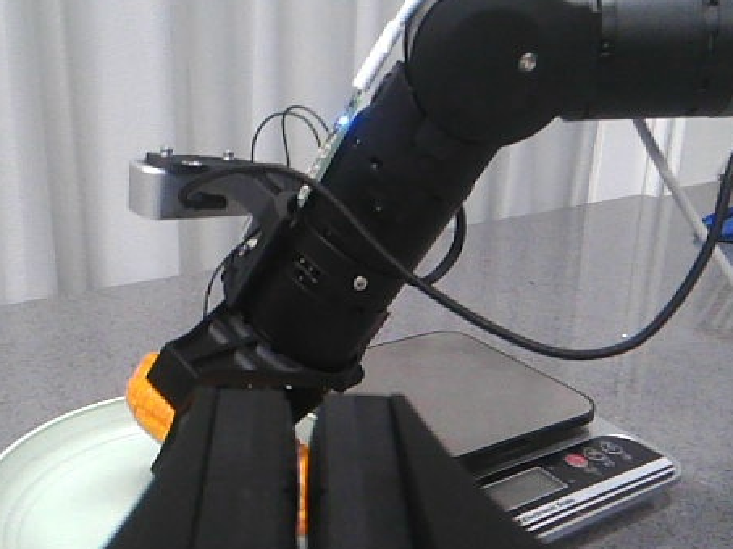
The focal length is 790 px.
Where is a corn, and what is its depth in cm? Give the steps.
Location: (146, 396)
Opposite edges: (137, 363), (162, 443)
Apparent span = √((162 - 137)² + (443 - 363)²) = 84 px
True span ≈ 4.1 cm
Distance = focal length · true span / apparent span = 790 · 4.1 / 84 = 38.6 cm
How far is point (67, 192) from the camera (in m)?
0.75
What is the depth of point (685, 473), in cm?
47.1
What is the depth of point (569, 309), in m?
0.74
